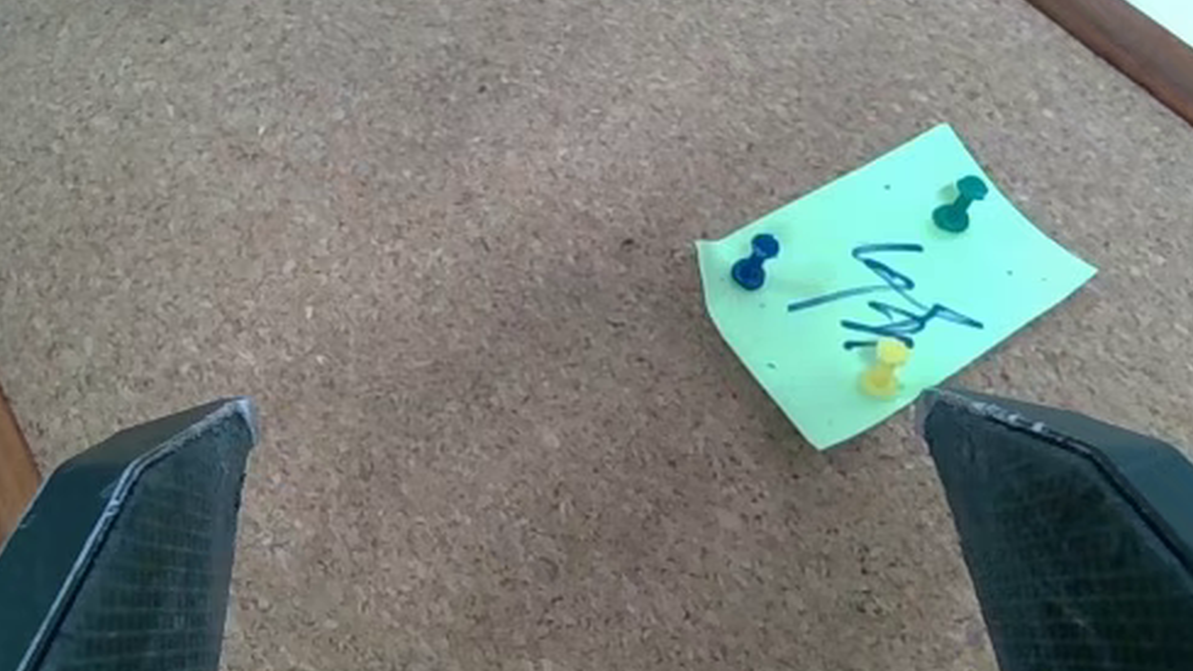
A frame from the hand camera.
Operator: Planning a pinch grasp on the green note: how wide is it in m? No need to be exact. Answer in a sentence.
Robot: The real-world width of the green note is close to 0.05 m.
